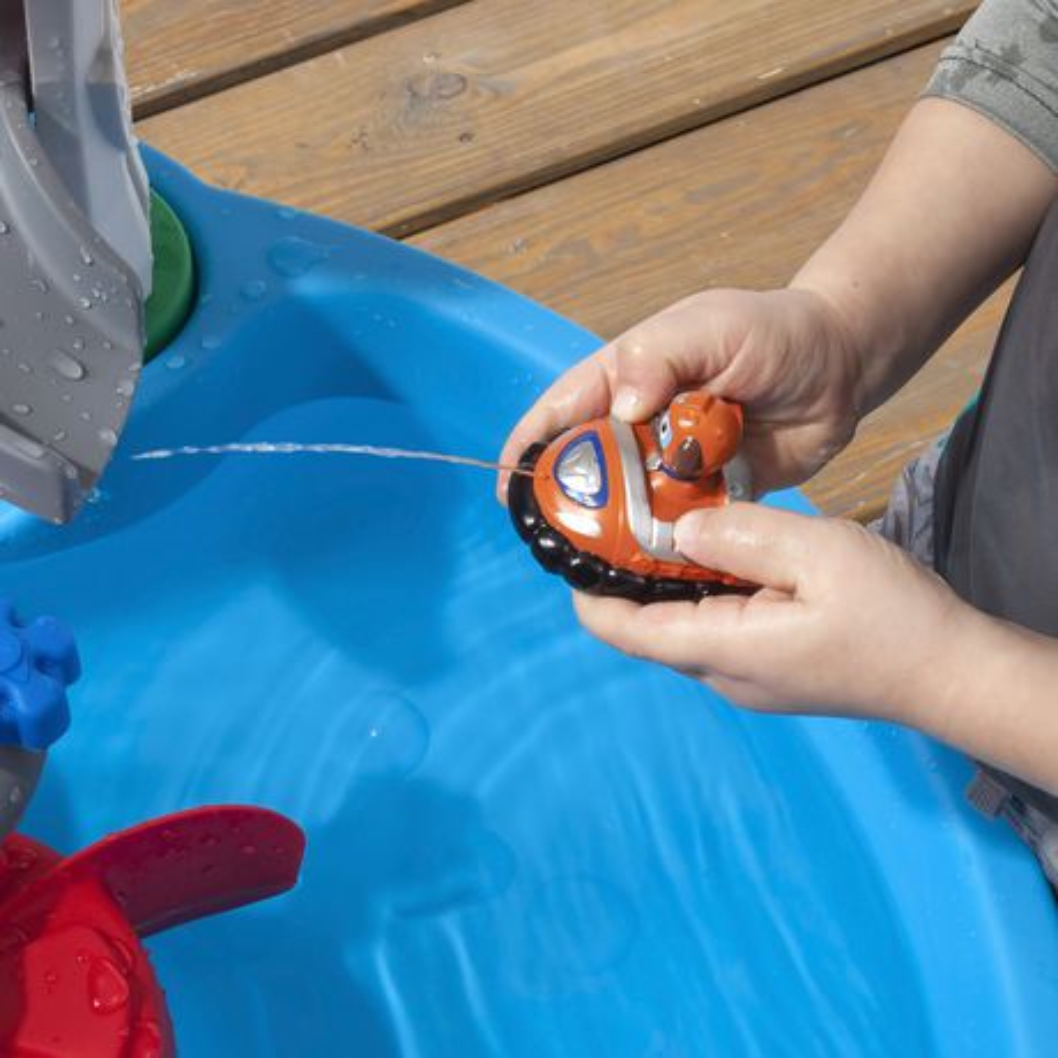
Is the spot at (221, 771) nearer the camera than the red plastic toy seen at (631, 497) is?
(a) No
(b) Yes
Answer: a
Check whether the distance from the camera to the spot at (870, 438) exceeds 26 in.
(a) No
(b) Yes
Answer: b
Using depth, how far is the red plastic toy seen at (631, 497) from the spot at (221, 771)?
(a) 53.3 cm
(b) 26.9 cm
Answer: b
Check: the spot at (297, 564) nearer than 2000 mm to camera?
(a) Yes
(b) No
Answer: a
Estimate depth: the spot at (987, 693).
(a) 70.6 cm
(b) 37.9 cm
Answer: a
